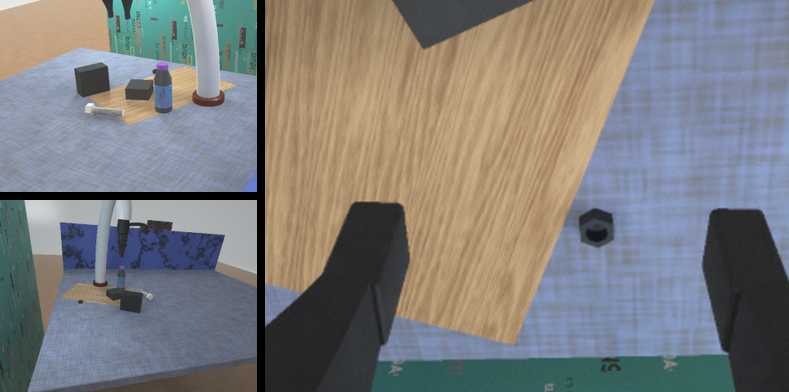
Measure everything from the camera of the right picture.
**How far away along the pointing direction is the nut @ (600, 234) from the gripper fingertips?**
~0.228 meters

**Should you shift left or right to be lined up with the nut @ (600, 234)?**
right

